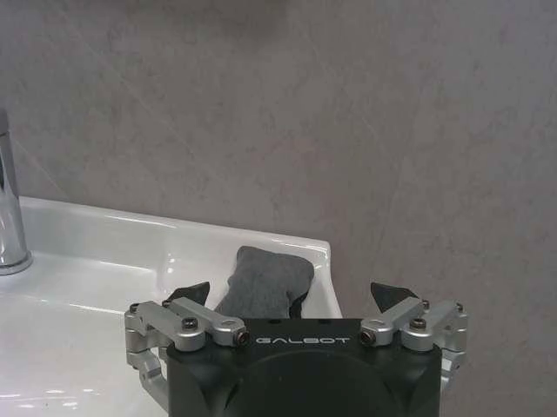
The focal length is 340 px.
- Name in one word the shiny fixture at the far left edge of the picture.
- Faucet
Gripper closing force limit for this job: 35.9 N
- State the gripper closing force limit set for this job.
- 35.9 N
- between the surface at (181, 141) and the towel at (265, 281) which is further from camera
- the surface at (181, 141)
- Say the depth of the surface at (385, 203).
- 47.5 centimeters
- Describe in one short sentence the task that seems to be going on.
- A robot gripper seems to be reaching for a gray cloth on a white sink.
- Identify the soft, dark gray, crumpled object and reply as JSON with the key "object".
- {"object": "cloth"}
